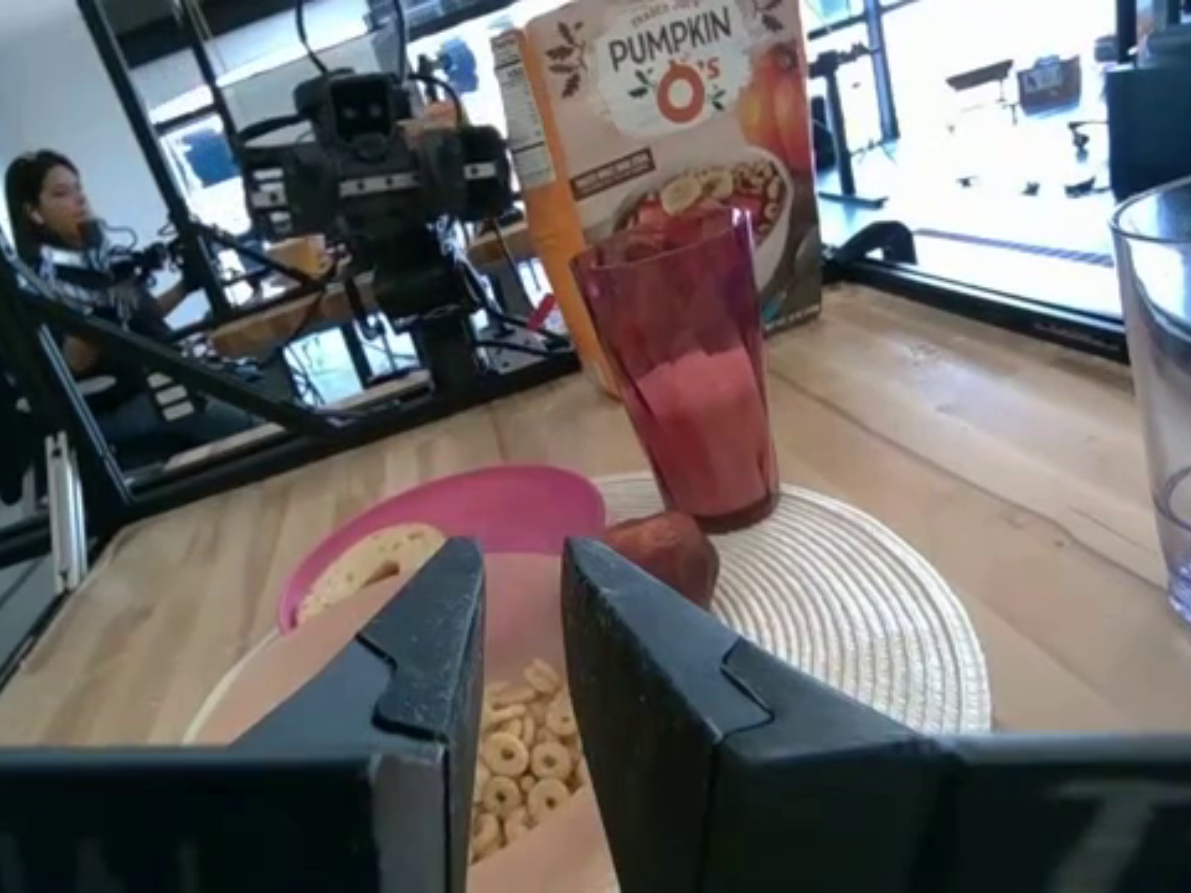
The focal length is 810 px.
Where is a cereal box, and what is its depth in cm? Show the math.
Pixel: (653, 85)
Edges: (523, 177), (810, 154)
Size in pixels = √((810 - 523)² + (177 - 154)²) = 288 px
Real size ≈ 22.8 cm
Depth = focal length × real size / size in pixels = 810 × 22.8 / 288 = 64.1 cm
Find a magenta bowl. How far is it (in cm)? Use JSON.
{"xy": [522, 507], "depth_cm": 51.7}
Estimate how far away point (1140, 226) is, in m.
0.268
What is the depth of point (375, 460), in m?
0.730
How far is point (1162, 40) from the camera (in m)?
3.269
